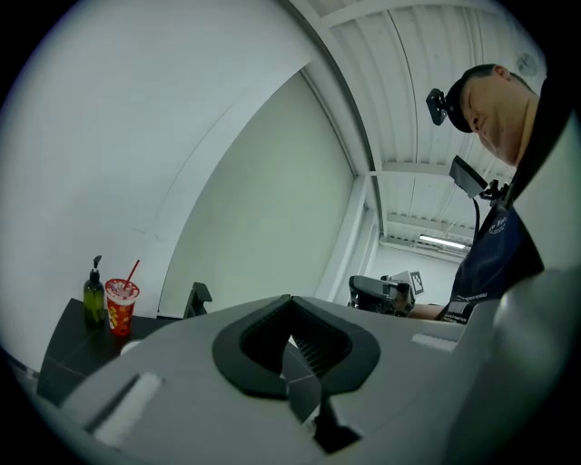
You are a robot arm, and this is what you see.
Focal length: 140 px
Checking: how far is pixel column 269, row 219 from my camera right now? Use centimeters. 83.8 cm.
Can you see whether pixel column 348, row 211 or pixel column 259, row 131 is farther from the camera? Pixel column 348, row 211.
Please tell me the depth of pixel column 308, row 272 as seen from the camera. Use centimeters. 130.9 cm.
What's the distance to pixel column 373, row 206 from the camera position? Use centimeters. 246.1 cm.
